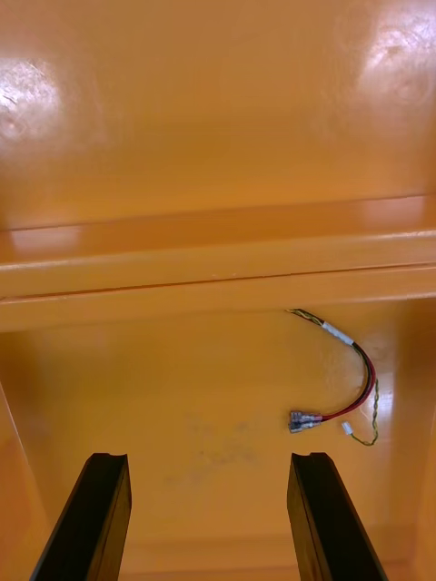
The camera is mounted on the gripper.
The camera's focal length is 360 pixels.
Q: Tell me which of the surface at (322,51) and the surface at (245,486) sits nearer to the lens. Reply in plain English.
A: Between the surface at (322,51) and the surface at (245,486), the one more in the foreground is the surface at (322,51).
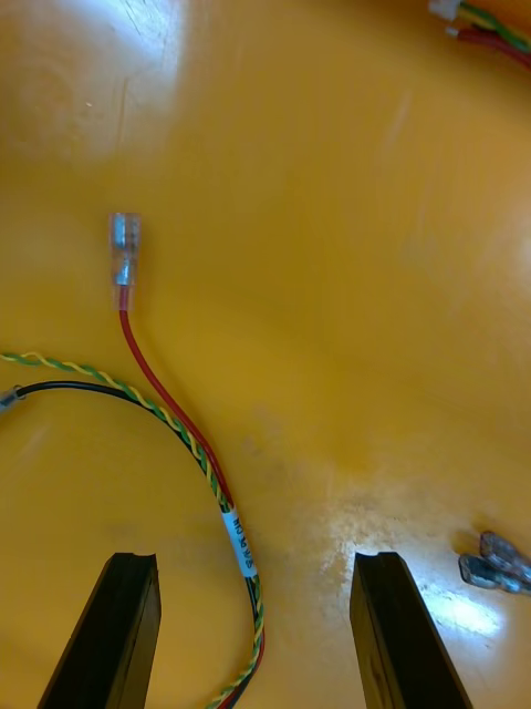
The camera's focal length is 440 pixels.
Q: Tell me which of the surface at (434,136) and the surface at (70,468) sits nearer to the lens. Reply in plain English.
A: Between the surface at (434,136) and the surface at (70,468), the one more in the foreground is the surface at (434,136).
